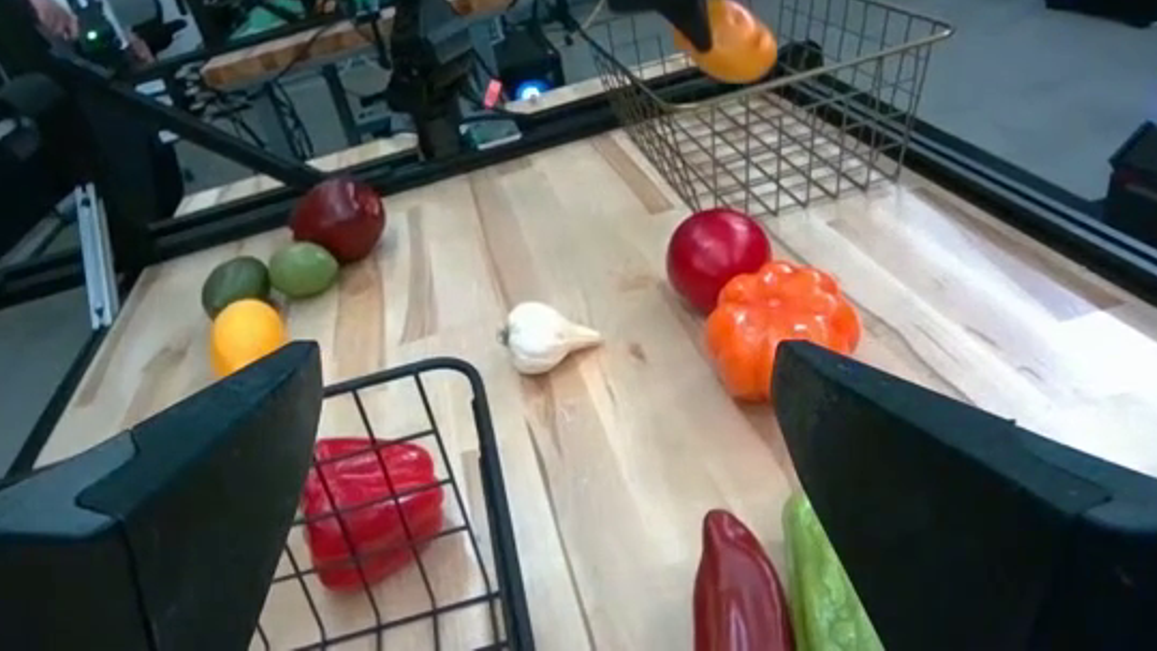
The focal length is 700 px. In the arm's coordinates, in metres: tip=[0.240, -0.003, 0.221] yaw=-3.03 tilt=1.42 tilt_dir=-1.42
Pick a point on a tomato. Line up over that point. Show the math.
Tomato: at (720, 241)
Where the gripper would land: below the image
Offset right in the image ≈ 0.094 m
Offset up in the image ≈ 0.310 m
Image right, in the arm's axes = (cos(yaw), sin(yaw)) = (cos(-3.03), sin(-3.03)) = (-0.994, -0.111)
Image up, in the arm's axes = (-sin(yaw), cos(yaw)) = (0.111, -0.994)
Move = offset right × image right + offset up × image up = 0.094 × (-0.994, -0.111) + 0.310 × (0.111, -0.994) = (-0.059, -0.319) m
Target = tip + move = (0.240, -0.003) + (-0.059, -0.319) = (0.181, -0.322) m
Length of the move = √((-0.059)² + (-0.319)²) = 0.324 m
Lined up before moving (within 0.02 m)? 0.324 ≥ 0.02, so no
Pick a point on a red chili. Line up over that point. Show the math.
Red chili: at (743, 611)
Where the gripper would land: below the image
Offset right in the image ≈ 0.038 m
Offset up in the image ≈ 0.080 m
Image right, in the arm's axes = (cos(yaw), sin(yaw)) = (cos(-3.03), sin(-3.03)) = (-0.994, -0.111)
Image up, in the arm's axes = (-sin(yaw), cos(yaw)) = (0.111, -0.994)
Move = offset right × image right + offset up × image up = 0.038 × (-0.994, -0.111) + 0.080 × (0.111, -0.994) = (-0.029, -0.084) m
Target = tip + move = (0.240, -0.003) + (-0.029, -0.084) = (0.211, -0.087) m
Length of the move = √((-0.029)² + (-0.084)²) = 0.089 m
Lined up before moving (within 0.02 m)? 0.089 ≥ 0.02, so no
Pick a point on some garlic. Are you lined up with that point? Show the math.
Garlic: at (537, 336)
Where the gripper would land: below the image
Offset right in the image ≈ -0.032 m
Offset up in the image ≈ 0.277 m
Image right, in the arm's axes = (cos(yaw), sin(yaw)) = (cos(-3.03), sin(-3.03)) = (-0.994, -0.111)
Image up, in the arm's axes = (-sin(yaw), cos(yaw)) = (0.111, -0.994)
Move = offset right × image right + offset up × image up = -0.032 × (-0.994, -0.111) + 0.277 × (0.111, -0.994) = (0.063, -0.272) m
Target = tip + move = (0.240, -0.003) + (0.063, -0.272) = (0.303, -0.275) m
Length of the move = √(0.063² + (-0.272)²) = 0.279 m
Lined up (within 0.02 m)? 0.279 ≥ 0.02, so no
